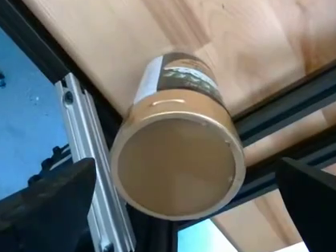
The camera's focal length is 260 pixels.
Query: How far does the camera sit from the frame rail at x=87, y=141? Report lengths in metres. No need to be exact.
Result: 0.18
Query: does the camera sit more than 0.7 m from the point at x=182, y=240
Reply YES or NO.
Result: NO
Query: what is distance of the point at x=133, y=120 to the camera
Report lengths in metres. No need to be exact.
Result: 0.12
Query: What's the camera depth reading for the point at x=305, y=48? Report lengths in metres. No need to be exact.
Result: 0.20
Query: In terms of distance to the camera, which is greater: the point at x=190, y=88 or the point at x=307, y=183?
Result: point at x=190, y=88
